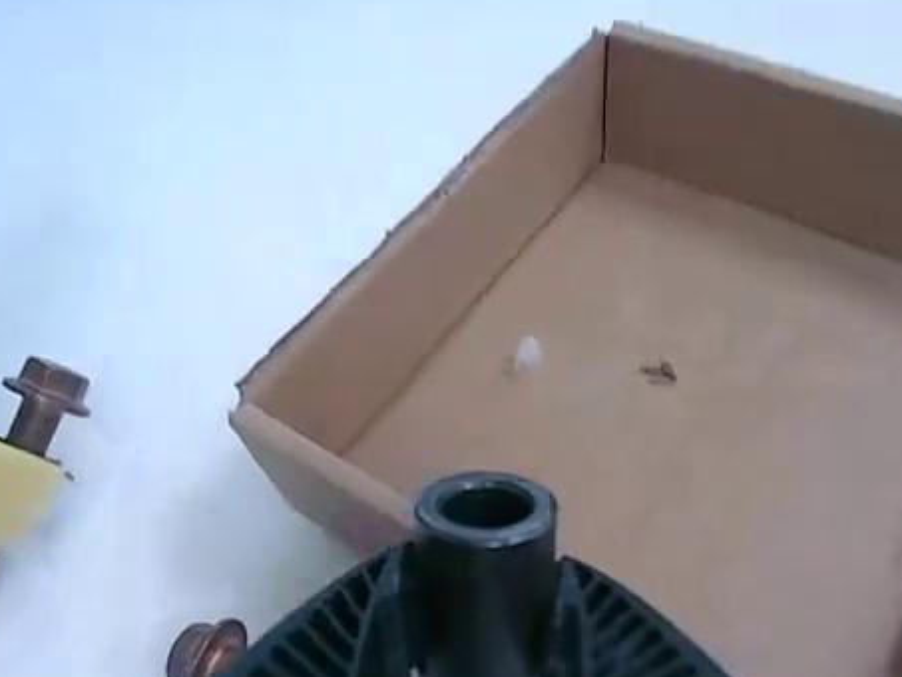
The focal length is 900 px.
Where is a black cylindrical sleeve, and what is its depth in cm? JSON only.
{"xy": [488, 672], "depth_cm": 12.3}
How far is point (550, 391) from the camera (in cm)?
23.7
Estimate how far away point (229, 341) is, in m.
0.273
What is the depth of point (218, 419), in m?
0.256
